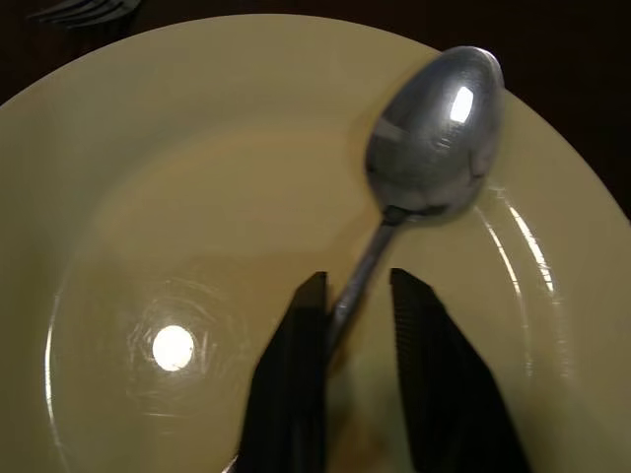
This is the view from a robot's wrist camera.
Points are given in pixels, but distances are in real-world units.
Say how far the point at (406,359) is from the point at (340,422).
I get 2.5 centimeters.

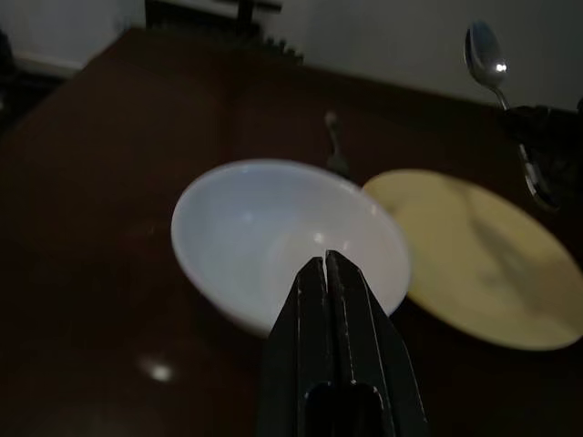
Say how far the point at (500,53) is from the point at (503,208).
I get 15.5 centimeters.

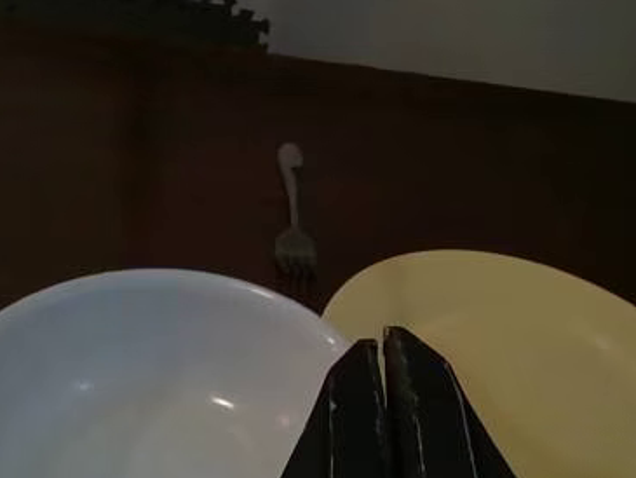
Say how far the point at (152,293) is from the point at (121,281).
I get 1.2 centimeters.

